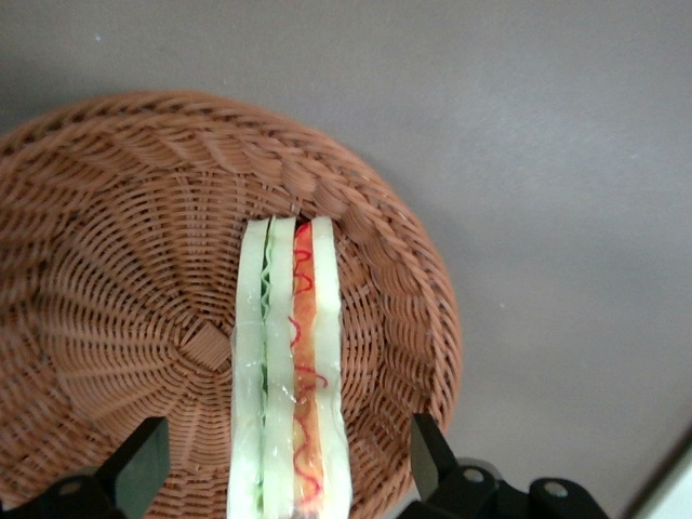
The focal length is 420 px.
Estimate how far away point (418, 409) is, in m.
0.246
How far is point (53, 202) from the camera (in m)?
0.217
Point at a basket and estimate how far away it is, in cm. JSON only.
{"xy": [129, 269], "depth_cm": 24.2}
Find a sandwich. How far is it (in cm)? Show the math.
Location: (290, 368)
Endpoints: (233, 367), (341, 367)
Apparent size = 341 − 233 = 108 px
Physical size ≈ 5.1 cm
Depth = focal length × physical size / apparent size = 420 × 5.1 / 108 = 19.8 cm
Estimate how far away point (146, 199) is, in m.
0.229
